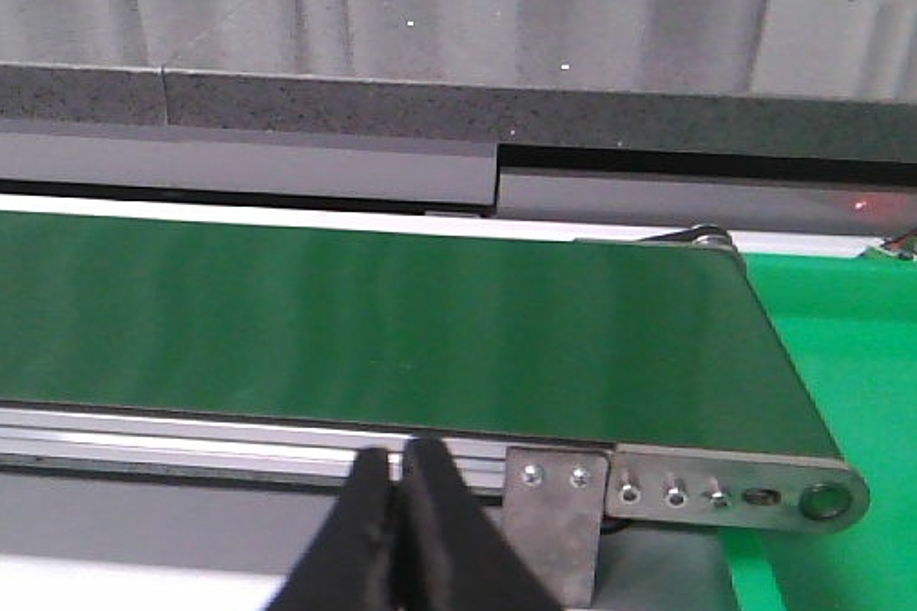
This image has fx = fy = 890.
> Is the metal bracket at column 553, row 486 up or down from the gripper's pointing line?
Down
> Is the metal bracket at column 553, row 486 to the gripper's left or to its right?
Right
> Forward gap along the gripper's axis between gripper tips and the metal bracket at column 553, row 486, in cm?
16 centimeters
